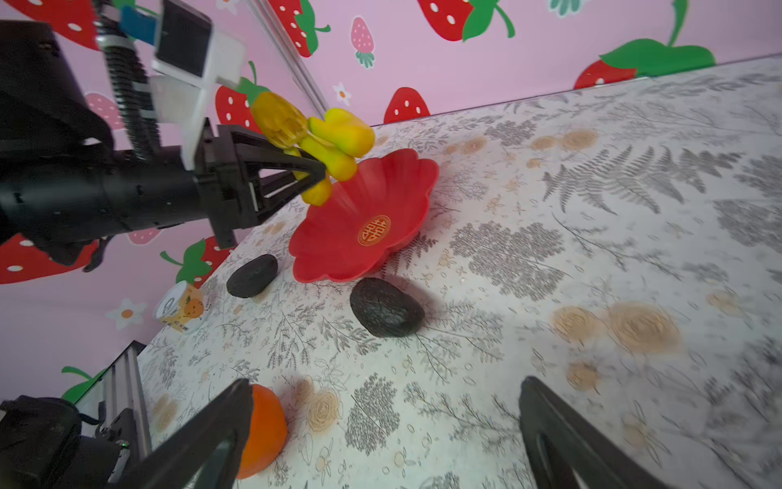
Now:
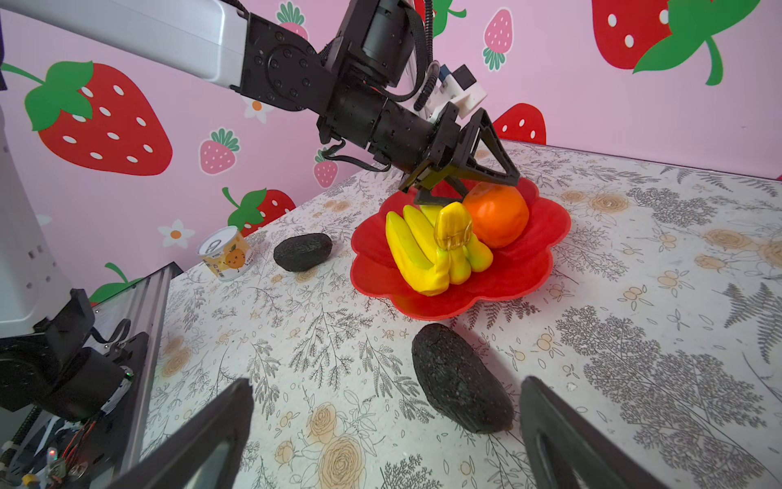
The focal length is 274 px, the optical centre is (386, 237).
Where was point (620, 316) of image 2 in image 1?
[486, 221]
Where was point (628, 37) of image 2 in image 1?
[449, 16]
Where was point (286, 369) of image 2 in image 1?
[265, 370]
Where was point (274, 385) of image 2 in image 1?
[259, 386]
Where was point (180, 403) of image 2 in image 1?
hidden
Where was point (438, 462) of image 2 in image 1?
[388, 370]
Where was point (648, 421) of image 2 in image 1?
[506, 278]
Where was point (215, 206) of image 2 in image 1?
[158, 272]
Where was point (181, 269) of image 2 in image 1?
[144, 344]
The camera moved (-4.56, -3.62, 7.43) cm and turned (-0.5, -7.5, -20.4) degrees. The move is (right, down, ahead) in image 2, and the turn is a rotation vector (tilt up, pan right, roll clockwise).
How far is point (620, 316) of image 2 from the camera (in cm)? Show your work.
Match in image 1: (486, 221)
Lens distortion: small
With the camera's turn undone = (486, 221) rotated by (0.5, 7.5, 20.4) degrees = (528, 262)
Disparity in x = 528 − 620 = -92 px
Pixels from centre = 528 − 386 = 142 px
Depth = (focal length × move right − pixels from centre × move ahead) ÷ disparity = (274 × (-4.56) − 142 × 7.43) ÷ (-92) = (-1249.44 − 1055.06) ÷ (-92) = -2304.5 ÷ (-92) = 25.0 cm
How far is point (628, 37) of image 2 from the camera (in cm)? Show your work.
Match in image 1: (449, 16)
Lens distortion: small, but non-square pixels can throw off triangulation
Depth by eye ≈ 38.0 cm
